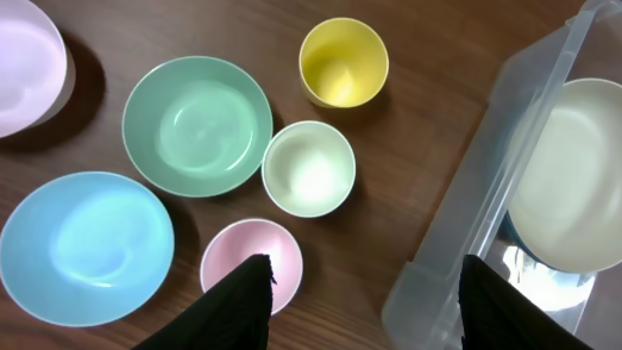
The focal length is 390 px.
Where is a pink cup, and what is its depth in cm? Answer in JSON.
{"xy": [30, 66], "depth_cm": 33.3}
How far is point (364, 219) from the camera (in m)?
0.407
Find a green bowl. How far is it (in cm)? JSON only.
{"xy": [196, 122], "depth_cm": 36.8}
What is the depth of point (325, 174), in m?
0.386
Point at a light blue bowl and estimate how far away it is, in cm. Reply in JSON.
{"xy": [86, 247], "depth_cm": 33.7}
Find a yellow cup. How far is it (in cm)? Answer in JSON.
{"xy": [341, 54], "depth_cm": 38.9}
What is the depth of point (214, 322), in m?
0.063
